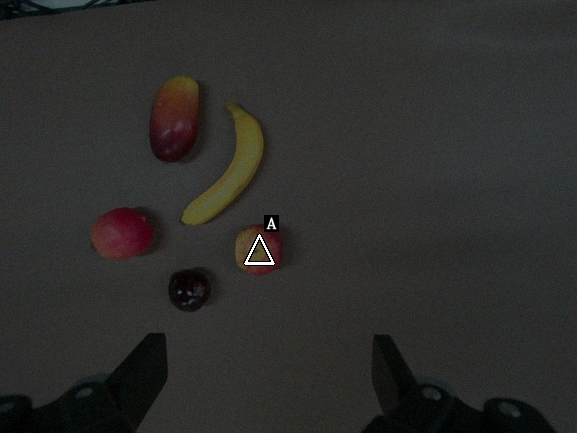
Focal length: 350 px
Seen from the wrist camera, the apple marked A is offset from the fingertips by thirty-three millimetres to the left.
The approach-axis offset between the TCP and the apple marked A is three hundred three millimetres.
